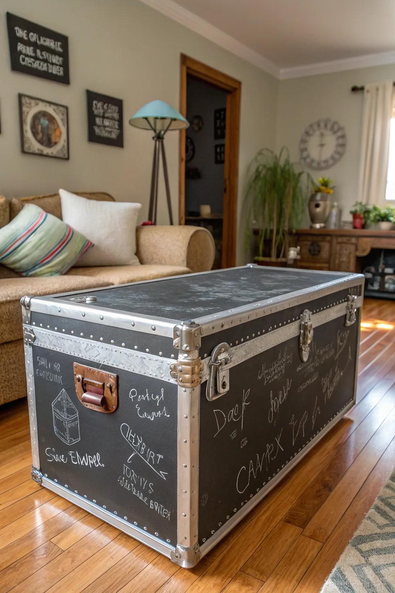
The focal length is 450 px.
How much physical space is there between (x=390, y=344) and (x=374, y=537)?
2.02 m

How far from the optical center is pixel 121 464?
1058 millimetres

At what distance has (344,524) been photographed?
1.15m

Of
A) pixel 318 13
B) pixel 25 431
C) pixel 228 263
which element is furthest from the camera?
pixel 228 263

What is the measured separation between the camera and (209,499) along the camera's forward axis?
1.00 m

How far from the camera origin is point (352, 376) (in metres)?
1.81

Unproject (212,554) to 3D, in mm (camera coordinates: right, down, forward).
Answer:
(35, 596, 1036)

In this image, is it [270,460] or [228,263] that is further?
[228,263]

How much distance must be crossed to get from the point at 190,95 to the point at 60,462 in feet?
17.4

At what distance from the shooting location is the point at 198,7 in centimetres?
367

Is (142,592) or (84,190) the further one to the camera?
(84,190)

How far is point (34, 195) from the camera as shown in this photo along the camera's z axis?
8.84ft

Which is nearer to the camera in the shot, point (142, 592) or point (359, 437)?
point (142, 592)

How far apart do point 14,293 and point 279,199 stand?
3.48m

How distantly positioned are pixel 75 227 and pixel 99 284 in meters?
0.60

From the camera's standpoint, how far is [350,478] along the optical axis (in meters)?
1.36

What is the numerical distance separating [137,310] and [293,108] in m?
4.99

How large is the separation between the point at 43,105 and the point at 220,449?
8.22 ft

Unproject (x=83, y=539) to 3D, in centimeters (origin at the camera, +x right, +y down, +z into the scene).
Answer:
(-27, 58, 107)

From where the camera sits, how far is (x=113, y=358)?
1026 millimetres

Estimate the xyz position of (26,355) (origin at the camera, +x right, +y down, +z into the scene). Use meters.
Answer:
(-0.47, 0.16, 1.23)

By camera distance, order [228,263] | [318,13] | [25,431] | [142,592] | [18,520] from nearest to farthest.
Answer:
[142,592] → [18,520] → [25,431] → [318,13] → [228,263]

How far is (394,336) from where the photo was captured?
3123 mm
